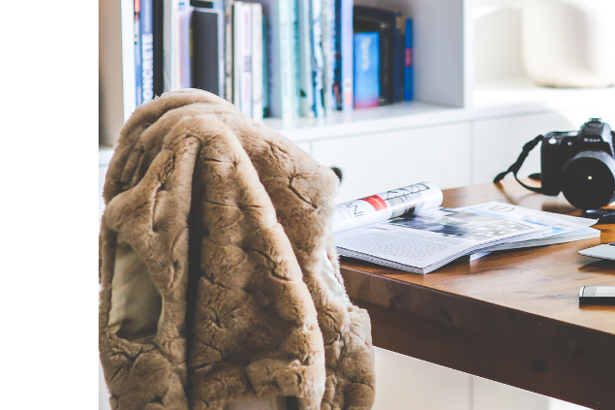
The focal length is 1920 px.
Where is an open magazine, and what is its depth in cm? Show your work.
Pixel: (442, 229)
Edges: (333, 229), (595, 229)
Size in pixels = 595 - 333 = 262 px
Actual size ≈ 36.8 cm
Distance from the camera = focal length · actual size / size in pixels = 1920 · 36.8 / 262 = 269.7 cm
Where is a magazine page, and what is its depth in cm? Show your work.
Pixel: (430, 237)
Edges: (338, 248), (547, 227)
Size in pixels = √((547 - 338)² + (248 - 227)²) = 210 px
Actual size ≈ 29.1 cm
Distance from the camera = focal length · actual size / size in pixels = 1920 · 29.1 / 210 = 266.1 cm
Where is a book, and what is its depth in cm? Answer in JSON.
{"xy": [145, 25], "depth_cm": 354.5}
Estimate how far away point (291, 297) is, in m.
2.208
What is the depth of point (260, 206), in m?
2.215
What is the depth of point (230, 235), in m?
2.200
